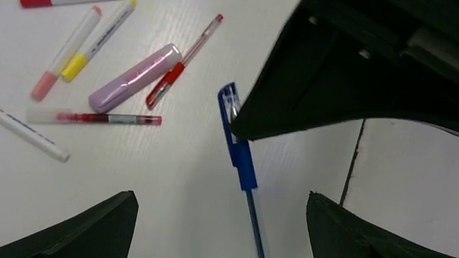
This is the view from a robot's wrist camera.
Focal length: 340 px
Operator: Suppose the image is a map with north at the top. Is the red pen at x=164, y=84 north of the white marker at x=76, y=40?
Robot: no
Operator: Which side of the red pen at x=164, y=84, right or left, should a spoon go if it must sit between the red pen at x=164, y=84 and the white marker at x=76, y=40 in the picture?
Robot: left
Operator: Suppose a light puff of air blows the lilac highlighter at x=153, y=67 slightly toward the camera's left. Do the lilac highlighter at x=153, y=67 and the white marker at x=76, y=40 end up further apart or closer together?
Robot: closer together
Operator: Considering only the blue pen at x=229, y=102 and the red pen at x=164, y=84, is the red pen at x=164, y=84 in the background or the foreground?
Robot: the background
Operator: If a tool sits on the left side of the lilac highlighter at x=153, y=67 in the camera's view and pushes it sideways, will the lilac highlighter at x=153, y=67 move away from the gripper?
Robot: no
